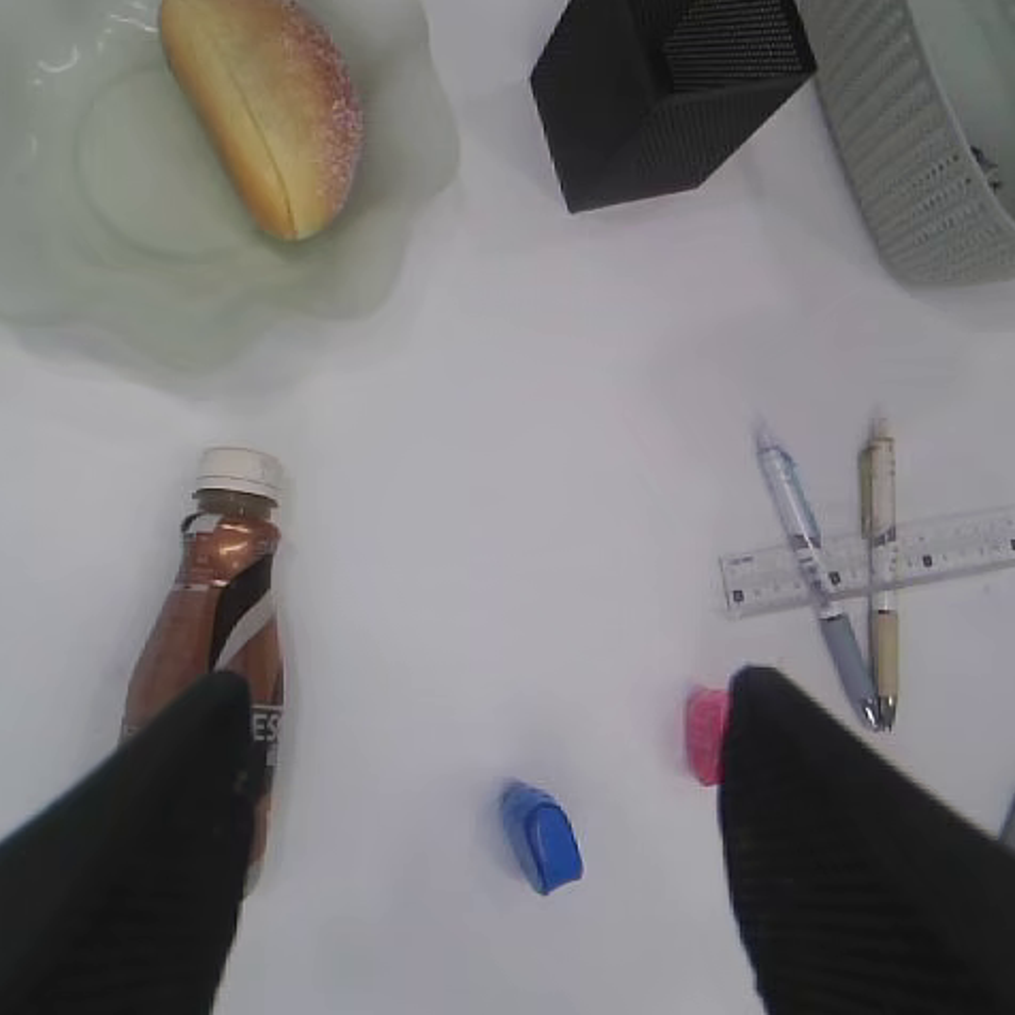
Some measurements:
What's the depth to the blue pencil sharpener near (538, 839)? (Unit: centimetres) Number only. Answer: 41.1
